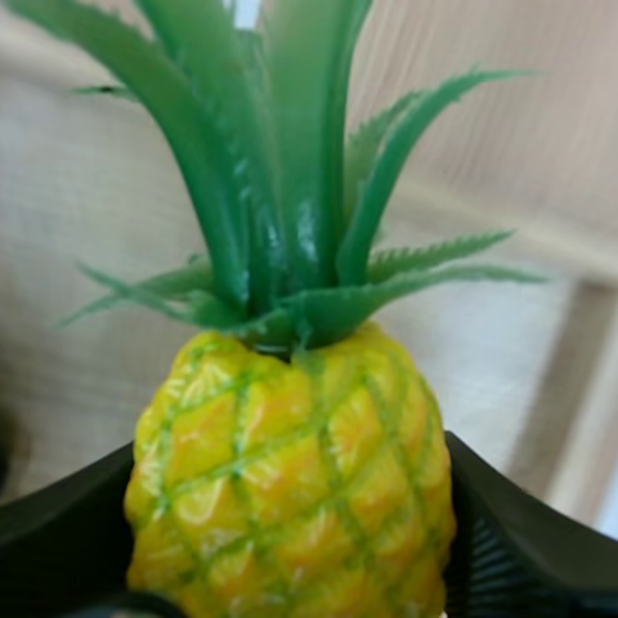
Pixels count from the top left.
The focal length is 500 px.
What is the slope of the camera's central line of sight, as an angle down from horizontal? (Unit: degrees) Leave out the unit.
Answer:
82
